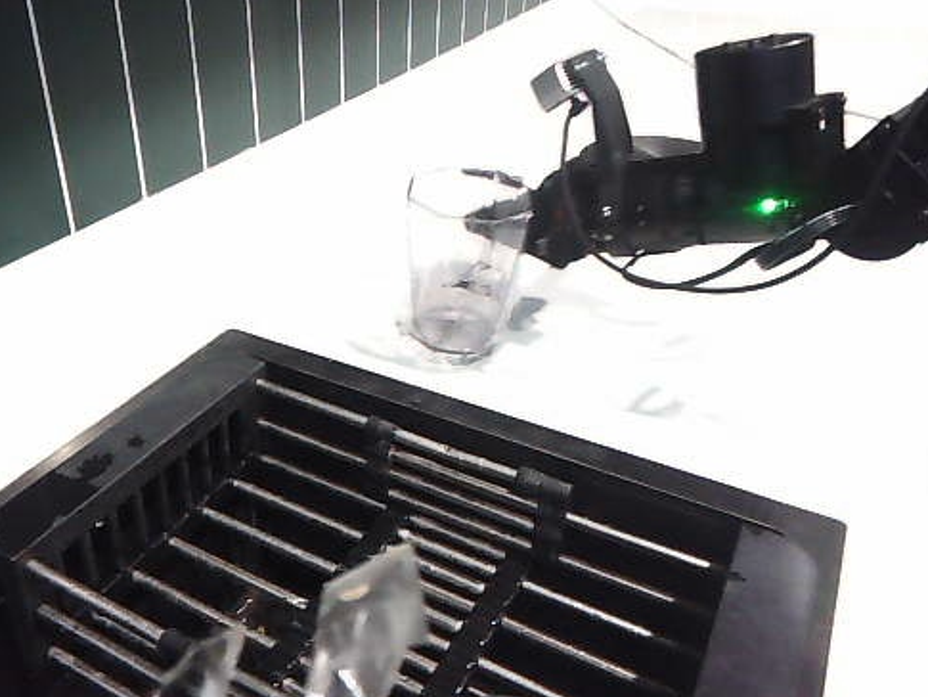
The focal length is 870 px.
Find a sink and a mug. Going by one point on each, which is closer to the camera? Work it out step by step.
Sink: pixel (789, 546), depth ≈ 43.0 cm
Mug: pixel (460, 265), depth ≈ 54.2 cm
Comparison: 43.0 < 54.2
Closer: sink
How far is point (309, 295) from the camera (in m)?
0.671
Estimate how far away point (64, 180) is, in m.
0.611
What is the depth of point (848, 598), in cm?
42.7
